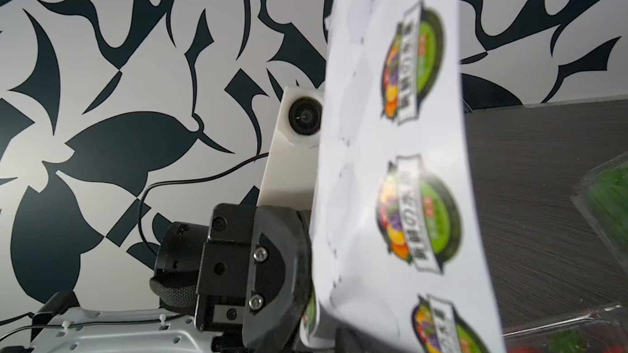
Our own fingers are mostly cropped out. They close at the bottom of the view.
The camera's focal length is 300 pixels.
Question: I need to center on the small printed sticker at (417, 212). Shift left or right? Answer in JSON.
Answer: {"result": "right"}

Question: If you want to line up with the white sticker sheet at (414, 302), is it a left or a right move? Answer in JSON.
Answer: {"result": "right"}

